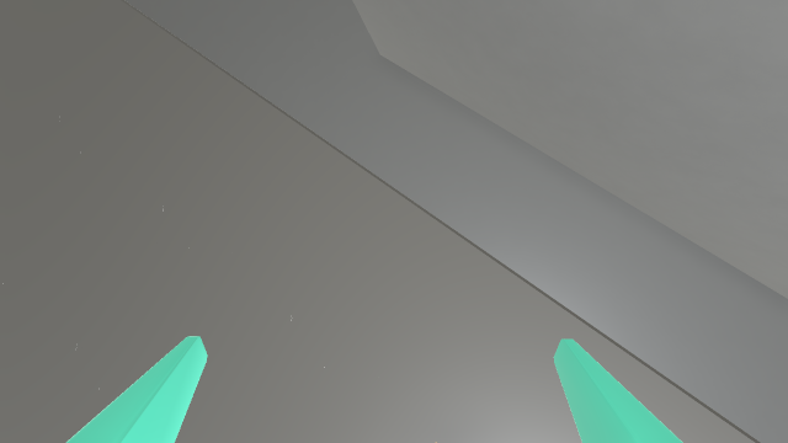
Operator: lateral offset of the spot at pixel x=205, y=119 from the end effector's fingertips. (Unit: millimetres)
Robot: 174 left
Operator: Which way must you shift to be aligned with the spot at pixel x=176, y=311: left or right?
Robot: left
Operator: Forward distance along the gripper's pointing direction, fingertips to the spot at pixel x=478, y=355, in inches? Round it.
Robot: 4
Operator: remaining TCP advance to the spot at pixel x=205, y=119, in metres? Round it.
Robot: 0.28
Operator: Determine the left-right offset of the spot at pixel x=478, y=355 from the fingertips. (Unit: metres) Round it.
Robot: 0.07 right
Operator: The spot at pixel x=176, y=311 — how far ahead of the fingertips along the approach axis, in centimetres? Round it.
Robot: 18
